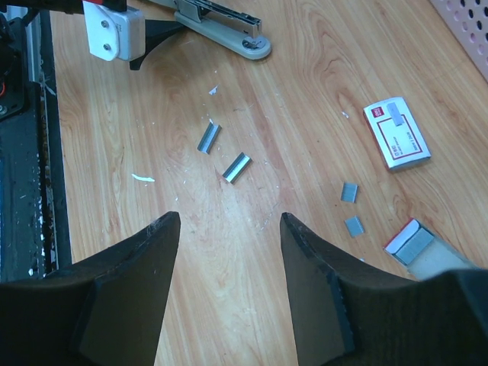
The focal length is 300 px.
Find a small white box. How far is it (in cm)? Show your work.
Position in the image: (393, 127)
Edges: (376, 142), (416, 124)
Span in the image = sqrt((416 - 376)^2 + (142 - 124)^2) = 44 px
Physical span ≈ 4.0 cm
Distance = focal length * physical span / span in the image = 300 * 4.0 / 44 = 27.3 cm
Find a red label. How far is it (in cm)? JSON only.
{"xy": [377, 110], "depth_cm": 29.4}
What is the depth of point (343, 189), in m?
0.292
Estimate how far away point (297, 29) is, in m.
0.364
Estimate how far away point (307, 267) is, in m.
0.090
